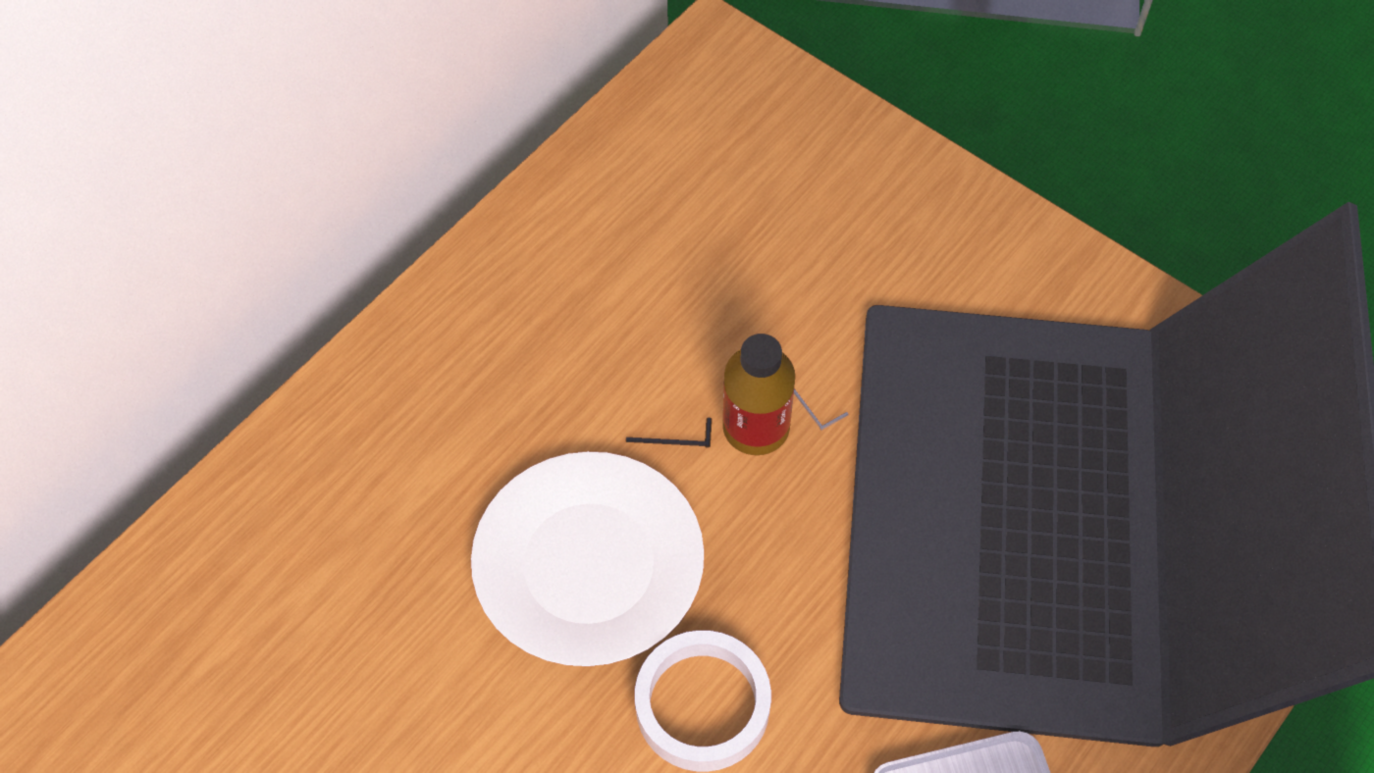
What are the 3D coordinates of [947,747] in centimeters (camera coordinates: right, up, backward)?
(18.2, -25.3, -117.3)

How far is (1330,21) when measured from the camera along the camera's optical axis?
104.41 inches

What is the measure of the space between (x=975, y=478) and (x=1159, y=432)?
14.9 centimetres

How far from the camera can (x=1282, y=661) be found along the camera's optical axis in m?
1.10

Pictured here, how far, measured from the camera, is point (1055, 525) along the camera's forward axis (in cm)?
126.3

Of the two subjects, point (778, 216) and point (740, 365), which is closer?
point (740, 365)

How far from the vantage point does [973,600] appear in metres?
1.23

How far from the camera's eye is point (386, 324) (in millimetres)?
1366

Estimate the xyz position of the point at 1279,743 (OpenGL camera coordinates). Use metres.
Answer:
(0.734, -0.442, -2.078)

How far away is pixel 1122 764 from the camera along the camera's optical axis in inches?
46.65

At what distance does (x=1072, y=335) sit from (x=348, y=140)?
59.7 cm

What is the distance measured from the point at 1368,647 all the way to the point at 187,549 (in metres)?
0.83

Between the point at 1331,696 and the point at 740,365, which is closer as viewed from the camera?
the point at 740,365

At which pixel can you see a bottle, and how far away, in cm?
[758, 396], 123.3 cm

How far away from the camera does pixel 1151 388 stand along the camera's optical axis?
1.32 metres

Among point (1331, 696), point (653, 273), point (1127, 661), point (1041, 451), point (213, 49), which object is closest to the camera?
point (213, 49)

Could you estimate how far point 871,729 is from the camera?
3.931ft

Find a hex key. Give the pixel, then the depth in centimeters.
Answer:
(813, 415), 132.0 centimeters

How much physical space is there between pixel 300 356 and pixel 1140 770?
76.8 cm
